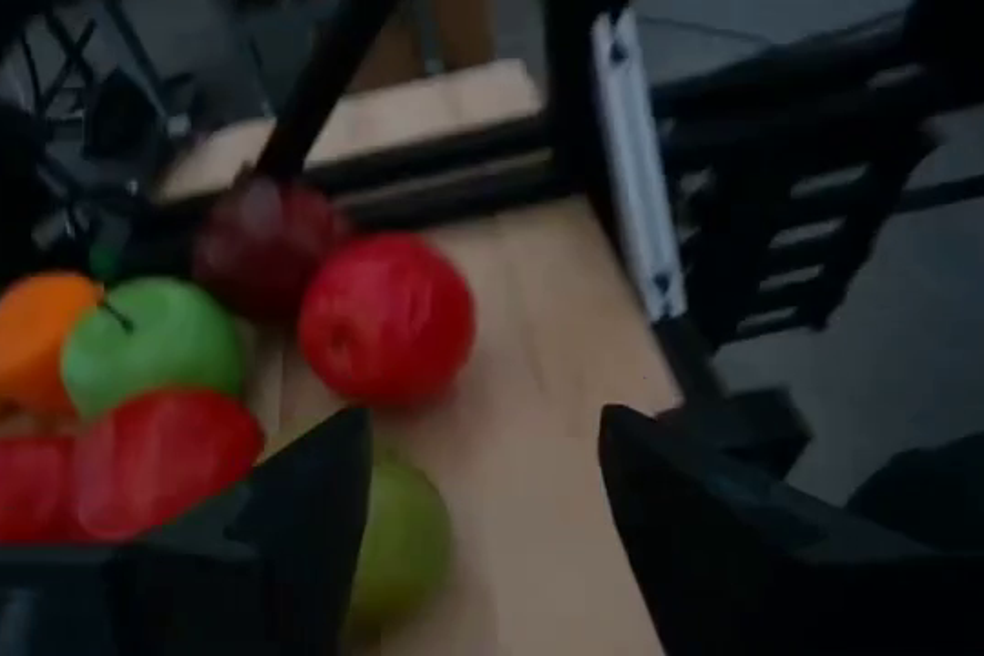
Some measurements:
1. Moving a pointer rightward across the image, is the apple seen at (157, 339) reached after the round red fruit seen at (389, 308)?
No
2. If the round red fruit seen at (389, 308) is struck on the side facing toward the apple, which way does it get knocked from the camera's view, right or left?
Right
